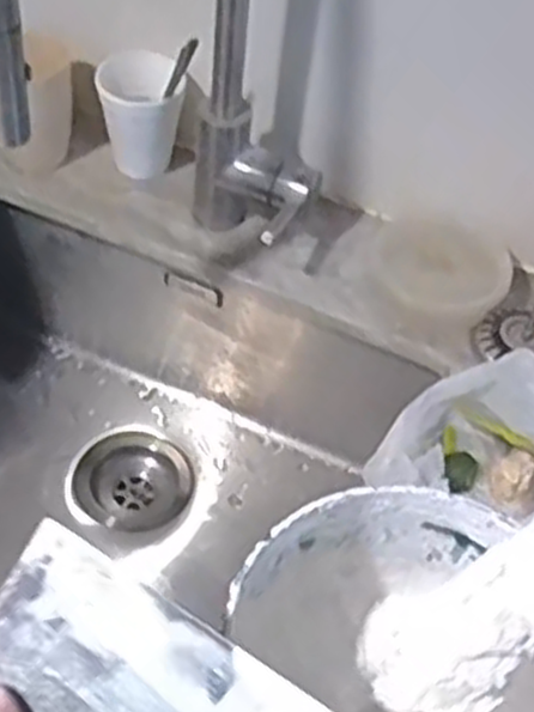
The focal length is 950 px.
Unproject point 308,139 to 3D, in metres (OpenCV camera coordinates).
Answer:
(0.037, -0.194, 0.877)

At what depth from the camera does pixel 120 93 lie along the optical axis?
0.871m

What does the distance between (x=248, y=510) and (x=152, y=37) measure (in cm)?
44.7

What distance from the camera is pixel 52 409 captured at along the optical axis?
0.972 m

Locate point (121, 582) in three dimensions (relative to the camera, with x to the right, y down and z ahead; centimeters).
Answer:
(-5.4, 8.4, 34.6)

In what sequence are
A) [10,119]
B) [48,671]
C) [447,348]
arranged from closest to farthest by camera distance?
[48,671], [10,119], [447,348]

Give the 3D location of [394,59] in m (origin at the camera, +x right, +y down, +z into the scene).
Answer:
(0.105, -0.245, 0.817)

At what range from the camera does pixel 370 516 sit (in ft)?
1.516

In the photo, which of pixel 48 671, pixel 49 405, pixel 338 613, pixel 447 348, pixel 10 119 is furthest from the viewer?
pixel 49 405

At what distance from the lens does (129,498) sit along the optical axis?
3.086 ft

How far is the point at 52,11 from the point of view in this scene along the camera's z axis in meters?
0.852

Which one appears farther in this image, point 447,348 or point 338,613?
point 447,348

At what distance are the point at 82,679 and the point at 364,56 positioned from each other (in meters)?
0.632

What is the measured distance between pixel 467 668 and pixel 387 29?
57.7cm

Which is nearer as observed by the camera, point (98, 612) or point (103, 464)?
point (98, 612)

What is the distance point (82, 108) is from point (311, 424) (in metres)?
0.372

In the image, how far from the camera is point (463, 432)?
71.0cm

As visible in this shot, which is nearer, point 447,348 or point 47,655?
point 47,655

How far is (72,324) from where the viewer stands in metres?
1.001

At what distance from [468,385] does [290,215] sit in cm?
21.4

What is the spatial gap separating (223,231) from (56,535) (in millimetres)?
544

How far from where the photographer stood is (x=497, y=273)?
78.6cm

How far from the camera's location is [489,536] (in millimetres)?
453
